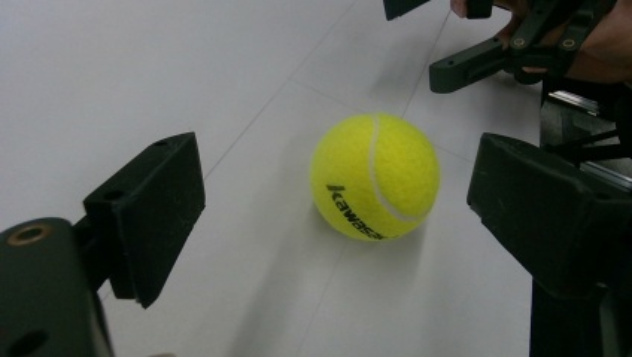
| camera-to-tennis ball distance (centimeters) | 14.1 |
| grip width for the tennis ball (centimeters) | 6.3 |
